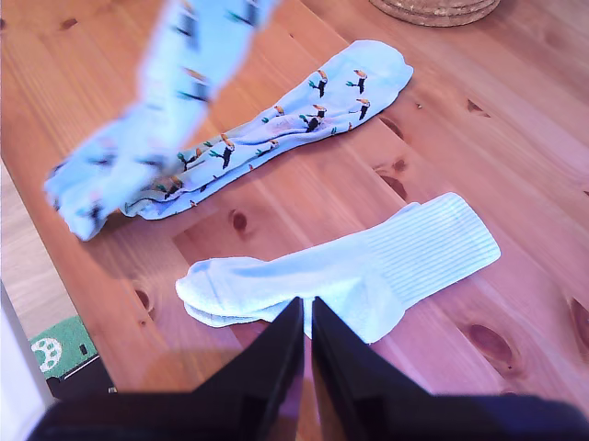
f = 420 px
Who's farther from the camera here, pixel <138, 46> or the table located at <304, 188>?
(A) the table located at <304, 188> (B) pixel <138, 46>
(B)
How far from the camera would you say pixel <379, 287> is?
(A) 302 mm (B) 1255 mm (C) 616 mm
(A)
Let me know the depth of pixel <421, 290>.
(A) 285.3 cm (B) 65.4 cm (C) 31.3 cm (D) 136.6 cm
(C)
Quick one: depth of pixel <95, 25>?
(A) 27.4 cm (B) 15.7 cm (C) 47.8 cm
(C)
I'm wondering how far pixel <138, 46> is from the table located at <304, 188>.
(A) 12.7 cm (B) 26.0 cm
(B)
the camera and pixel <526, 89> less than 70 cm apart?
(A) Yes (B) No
(A)
